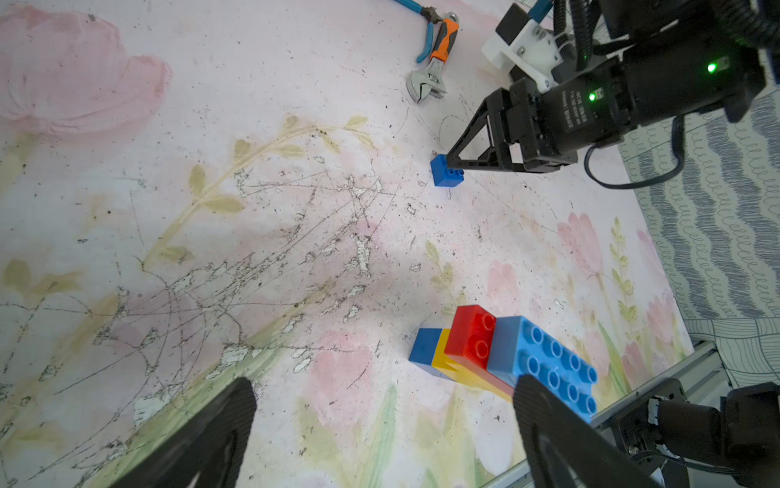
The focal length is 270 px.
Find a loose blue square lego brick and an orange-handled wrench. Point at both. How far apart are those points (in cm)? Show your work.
Loose blue square lego brick: pixel (445, 173), depth ≈ 32.5 cm
Orange-handled wrench: pixel (438, 50), depth ≈ 39.1 cm
Difference in the image plane ≈ 17.8 cm
Depth difference = 39.1 - 32.5 = 6.6 cm
Straight-line distance = √(difference in the image plane² + depth difference²) = √(17.8² + 6.6²) = 19.0 cm
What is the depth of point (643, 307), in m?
0.473
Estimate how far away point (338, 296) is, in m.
0.251
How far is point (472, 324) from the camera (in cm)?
16.7
